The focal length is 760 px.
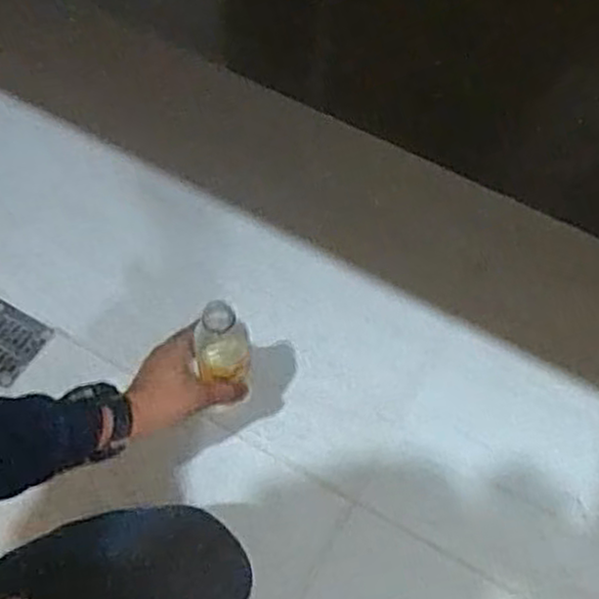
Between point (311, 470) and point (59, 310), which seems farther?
point (59, 310)

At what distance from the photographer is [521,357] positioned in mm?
1052

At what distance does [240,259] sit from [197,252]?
0.063m

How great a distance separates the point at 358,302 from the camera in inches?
42.91

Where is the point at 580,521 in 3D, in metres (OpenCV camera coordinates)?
(0.343, 0.271, 0.920)

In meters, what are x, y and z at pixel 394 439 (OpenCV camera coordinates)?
(0.122, 0.180, 0.973)

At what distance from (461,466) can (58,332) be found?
1.870 ft

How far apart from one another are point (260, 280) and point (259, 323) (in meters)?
0.066

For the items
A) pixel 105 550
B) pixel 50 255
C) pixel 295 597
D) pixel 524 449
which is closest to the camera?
pixel 105 550

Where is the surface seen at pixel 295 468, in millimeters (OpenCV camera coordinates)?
(-5, 211, 941)

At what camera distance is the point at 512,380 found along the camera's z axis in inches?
40.55

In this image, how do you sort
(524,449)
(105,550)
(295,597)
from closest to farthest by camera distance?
(105,550)
(295,597)
(524,449)

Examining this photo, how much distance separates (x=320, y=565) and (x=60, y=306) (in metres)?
0.503

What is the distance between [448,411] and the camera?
999 mm

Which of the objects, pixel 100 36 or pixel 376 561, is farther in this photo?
pixel 100 36

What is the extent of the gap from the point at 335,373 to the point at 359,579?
272mm

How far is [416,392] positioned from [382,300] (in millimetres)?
152

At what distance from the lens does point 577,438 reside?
978mm

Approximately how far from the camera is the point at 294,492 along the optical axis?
0.923 metres

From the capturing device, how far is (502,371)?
1040 millimetres

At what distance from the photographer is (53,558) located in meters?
0.617

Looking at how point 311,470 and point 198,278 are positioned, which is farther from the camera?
point 198,278

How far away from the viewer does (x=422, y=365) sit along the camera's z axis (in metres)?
1.040
